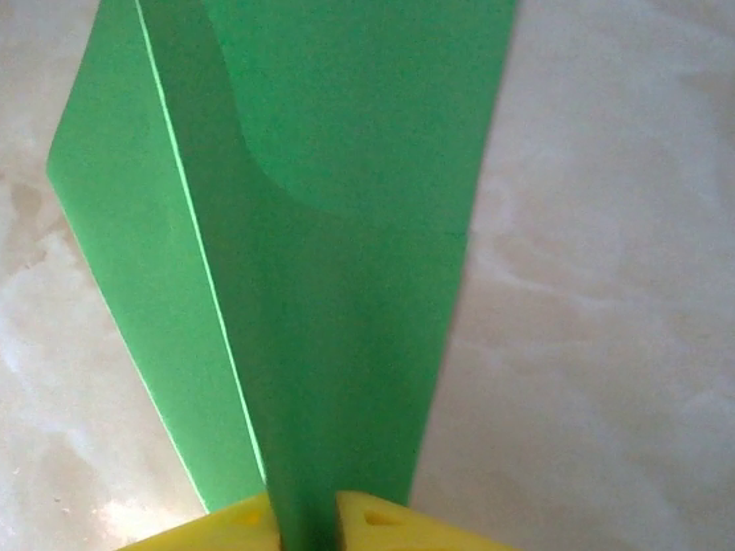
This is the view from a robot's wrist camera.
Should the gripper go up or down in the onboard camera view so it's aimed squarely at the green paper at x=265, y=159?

up

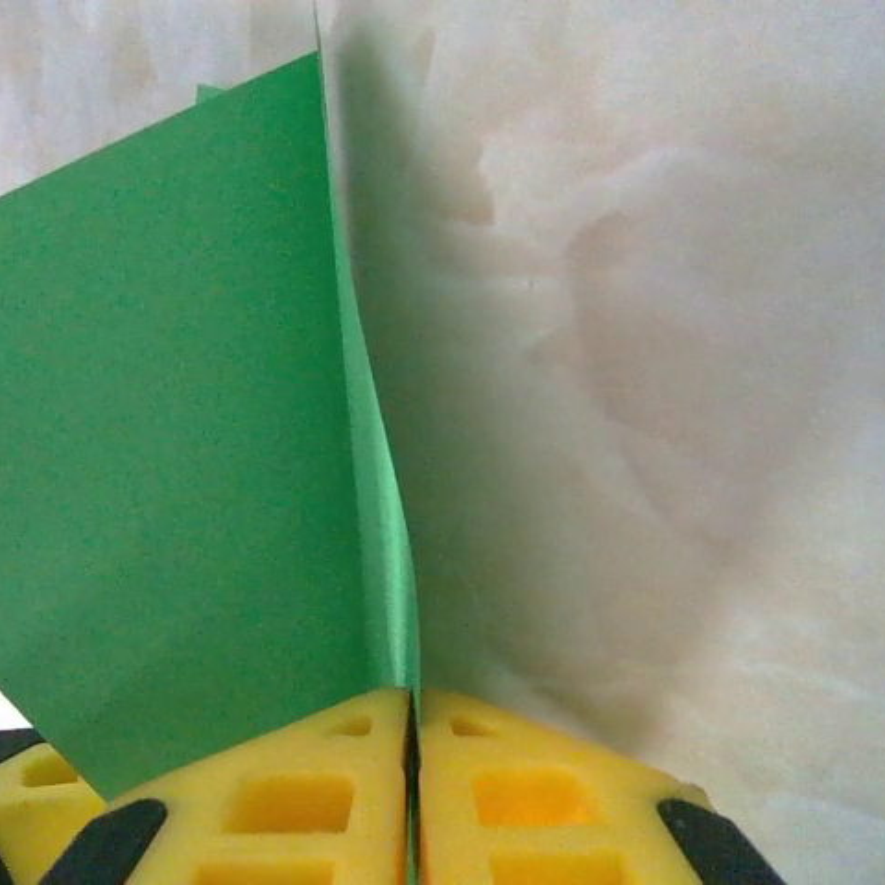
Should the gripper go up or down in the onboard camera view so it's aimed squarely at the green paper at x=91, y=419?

up

